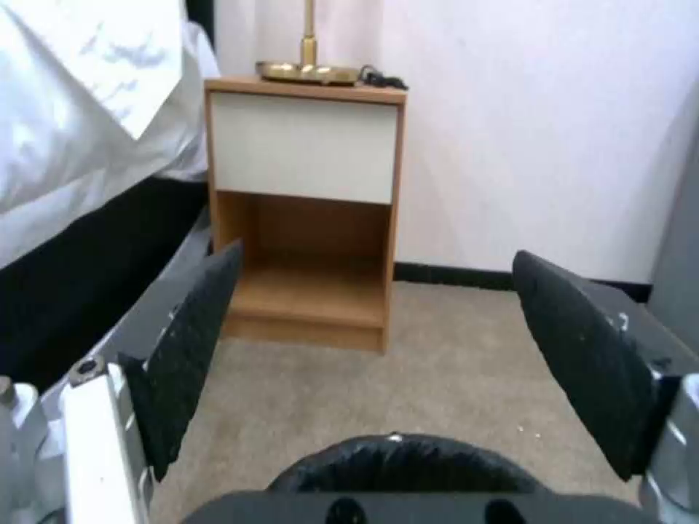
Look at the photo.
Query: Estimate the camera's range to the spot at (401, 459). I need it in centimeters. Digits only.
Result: 27.1
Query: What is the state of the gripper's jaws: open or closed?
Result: Open
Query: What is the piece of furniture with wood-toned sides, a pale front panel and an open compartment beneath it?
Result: It is a nightstand.
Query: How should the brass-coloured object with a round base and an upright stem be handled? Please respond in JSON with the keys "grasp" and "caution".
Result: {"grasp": "Hold the upright stem firmly and keep it vertical", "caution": "Move it slowly to avoid tipping it or snagging any cord"}
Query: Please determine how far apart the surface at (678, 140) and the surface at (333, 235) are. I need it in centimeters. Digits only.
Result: 98.0
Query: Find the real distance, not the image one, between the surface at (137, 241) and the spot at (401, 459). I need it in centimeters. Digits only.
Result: 49.5
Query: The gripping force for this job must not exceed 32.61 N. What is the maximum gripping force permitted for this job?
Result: The maximum permitted gripping force is 32.61 N.
